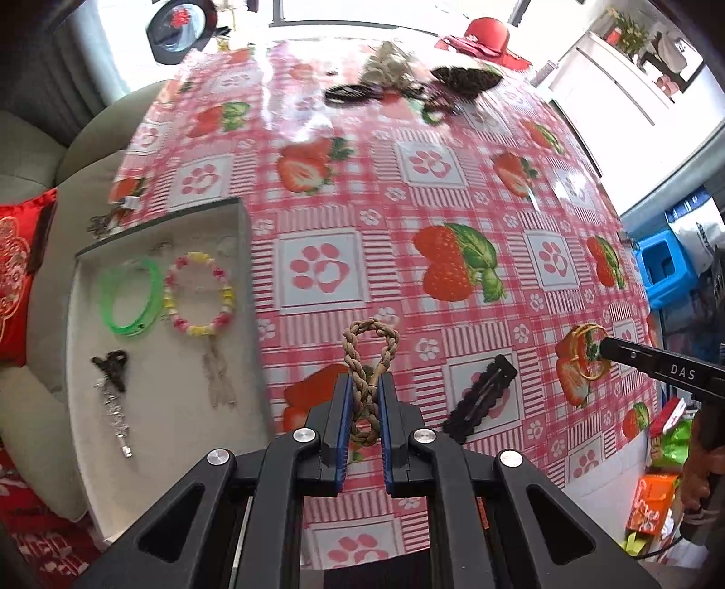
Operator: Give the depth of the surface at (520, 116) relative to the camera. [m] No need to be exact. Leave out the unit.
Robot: 0.35
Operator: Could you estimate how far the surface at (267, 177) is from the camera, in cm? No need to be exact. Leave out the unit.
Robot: 25
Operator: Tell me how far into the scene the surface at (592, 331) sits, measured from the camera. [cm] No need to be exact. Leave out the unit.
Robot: 25
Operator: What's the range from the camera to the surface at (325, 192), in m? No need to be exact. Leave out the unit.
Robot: 0.25
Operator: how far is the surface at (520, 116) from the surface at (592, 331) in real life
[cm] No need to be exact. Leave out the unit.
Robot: 38
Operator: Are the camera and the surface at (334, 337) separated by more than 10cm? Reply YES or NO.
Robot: YES
